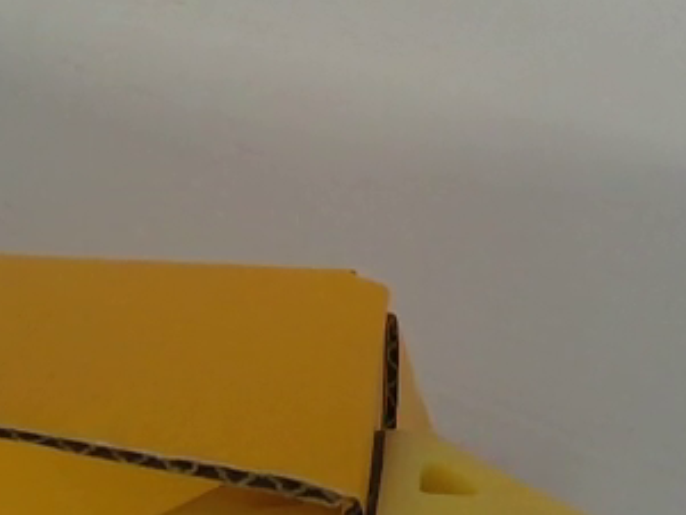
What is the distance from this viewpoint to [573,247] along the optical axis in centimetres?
21.0

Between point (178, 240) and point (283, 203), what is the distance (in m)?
0.028

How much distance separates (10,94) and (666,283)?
7.03 inches

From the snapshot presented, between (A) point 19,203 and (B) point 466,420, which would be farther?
(A) point 19,203

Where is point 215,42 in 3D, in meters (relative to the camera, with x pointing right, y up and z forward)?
(-0.035, 0.059, 0.240)

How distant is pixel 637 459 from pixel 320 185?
3.78 inches

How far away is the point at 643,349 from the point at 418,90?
84 mm

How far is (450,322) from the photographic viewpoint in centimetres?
20.9

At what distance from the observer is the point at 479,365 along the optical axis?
206 millimetres

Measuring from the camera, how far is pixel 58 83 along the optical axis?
24.3 centimetres

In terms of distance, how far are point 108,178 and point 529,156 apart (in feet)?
0.355

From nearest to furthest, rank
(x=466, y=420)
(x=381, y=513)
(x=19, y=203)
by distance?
(x=381, y=513)
(x=466, y=420)
(x=19, y=203)

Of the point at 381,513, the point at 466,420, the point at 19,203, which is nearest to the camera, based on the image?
the point at 381,513

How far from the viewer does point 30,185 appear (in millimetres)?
235

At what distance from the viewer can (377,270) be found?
215 mm

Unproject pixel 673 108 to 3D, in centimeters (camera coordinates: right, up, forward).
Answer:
(8.2, 3.7, 21.6)

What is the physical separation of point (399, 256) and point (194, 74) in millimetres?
76

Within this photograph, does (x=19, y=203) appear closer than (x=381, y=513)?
No

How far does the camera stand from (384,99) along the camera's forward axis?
0.747ft

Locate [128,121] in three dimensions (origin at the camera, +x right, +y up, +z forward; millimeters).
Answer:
(-57, 36, 236)

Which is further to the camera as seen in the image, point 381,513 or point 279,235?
point 279,235

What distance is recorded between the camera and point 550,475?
0.197 m

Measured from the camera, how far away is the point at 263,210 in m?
0.224
